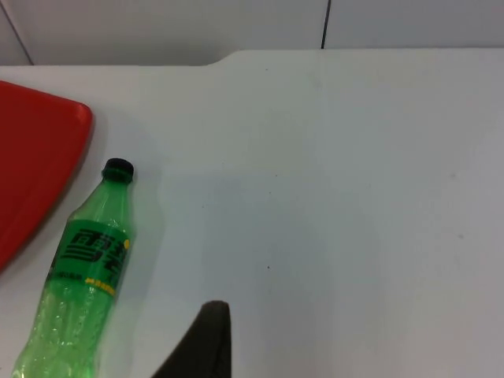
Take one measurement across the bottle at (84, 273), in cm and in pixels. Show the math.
True span ≈ 6.0 cm
Opposite edges: (52, 262), (117, 286)
Apparent span = √((117 - 52)² + (286 - 262)²) = 69 px
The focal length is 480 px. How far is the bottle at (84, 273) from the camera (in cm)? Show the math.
Depth = focal length · true span / apparent span = 480 · 6.0 / 69 = 41.7 cm
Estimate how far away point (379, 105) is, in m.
0.591
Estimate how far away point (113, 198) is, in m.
0.478
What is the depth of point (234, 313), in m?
0.460
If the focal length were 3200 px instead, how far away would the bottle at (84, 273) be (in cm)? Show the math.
Depth = focal length · true span / apparent span = 3200 · 6.0 / 69 = 278.3 cm
